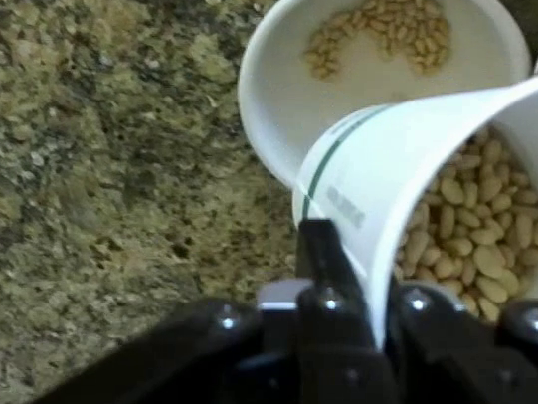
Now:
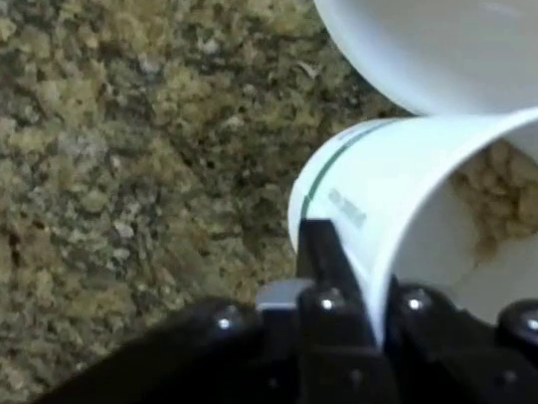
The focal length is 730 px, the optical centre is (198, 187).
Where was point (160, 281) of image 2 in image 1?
[51, 205]
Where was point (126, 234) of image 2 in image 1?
[37, 163]
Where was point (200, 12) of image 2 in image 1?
[156, 40]
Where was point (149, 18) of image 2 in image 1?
[119, 30]
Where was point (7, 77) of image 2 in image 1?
out of view
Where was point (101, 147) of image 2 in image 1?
[46, 99]
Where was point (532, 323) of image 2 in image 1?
on the gripper
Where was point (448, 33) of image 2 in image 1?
[304, 122]
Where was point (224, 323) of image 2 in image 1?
on the gripper
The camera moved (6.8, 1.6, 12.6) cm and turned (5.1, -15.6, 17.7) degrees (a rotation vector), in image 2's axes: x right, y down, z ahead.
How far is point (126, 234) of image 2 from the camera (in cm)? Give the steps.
Match in image 1: (37, 163)
Lens distortion: small
Corrected for the turn = (37, 163) rotated by (-5.1, 15.6, -17.7) degrees = (245, 246)
Parallax in x = 245 - 126 = 119 px
Pixels from centre = 245 - 198 = 47 px
Depth = (focal length * move right - pixels from centre * move ahead) / parallax = (730 * 6.8 - 47 * 12.6) / 119 = (4964 - 592.2) / 119 = 4371.8 / 119 = 36.7 cm
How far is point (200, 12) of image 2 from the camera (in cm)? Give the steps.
Match in image 1: (156, 40)
Lens distortion: small
Corrected for the turn = (156, 40) rotated by (-5.1, 15.6, -17.7) degrees = (320, 93)
Parallax in x = 320 - 200 = 120 px
Pixels from centre = 320 - 198 = 122 px
Depth = (focal length * move right - pixels from centre * move ahead) / parallax = (730 * 6.8 - 122 * 12.6) / 120 = (4964 - 1537.2) / 120 = 3426.8 / 120 = 28.6 cm
